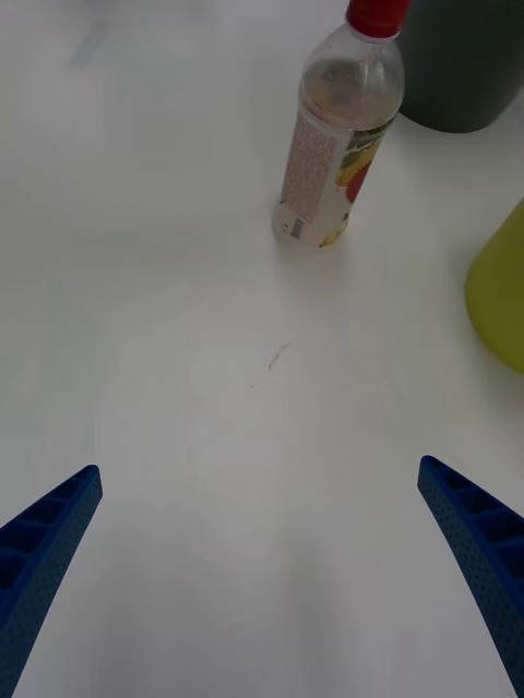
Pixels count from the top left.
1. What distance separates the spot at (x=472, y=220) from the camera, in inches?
17.0 inches
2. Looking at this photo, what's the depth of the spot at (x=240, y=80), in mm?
465 millimetres
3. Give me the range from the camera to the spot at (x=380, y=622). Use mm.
290 millimetres
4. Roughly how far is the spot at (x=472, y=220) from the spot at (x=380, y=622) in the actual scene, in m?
0.373 metres
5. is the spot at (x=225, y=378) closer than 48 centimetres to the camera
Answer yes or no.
Yes
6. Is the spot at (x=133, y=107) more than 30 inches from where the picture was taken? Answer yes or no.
No
